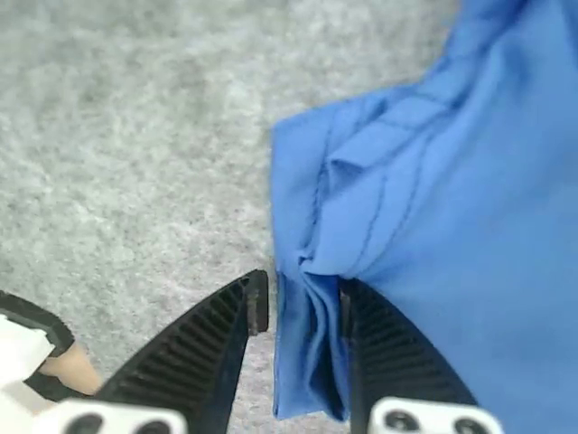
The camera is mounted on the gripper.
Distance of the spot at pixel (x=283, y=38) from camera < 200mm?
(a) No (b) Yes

b

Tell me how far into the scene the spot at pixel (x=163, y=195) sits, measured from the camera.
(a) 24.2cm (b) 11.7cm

b

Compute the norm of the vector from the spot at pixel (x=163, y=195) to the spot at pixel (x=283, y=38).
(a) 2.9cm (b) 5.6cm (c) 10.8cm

b

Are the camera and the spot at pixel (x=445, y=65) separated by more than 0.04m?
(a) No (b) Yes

b

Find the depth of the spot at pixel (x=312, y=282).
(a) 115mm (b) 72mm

a

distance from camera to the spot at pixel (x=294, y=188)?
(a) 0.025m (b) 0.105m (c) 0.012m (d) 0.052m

b

